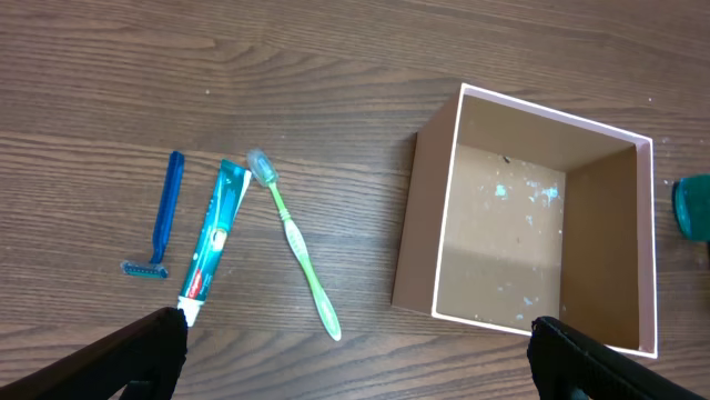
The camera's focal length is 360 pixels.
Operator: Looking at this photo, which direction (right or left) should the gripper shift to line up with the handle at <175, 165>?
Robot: Left
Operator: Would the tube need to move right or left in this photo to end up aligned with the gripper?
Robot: Right
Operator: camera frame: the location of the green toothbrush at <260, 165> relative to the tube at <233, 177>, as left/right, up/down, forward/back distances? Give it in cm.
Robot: Right by 2.4 cm, up by 1.1 cm and back by 0.1 cm
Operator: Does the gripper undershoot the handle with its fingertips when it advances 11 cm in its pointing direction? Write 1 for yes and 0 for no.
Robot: 1
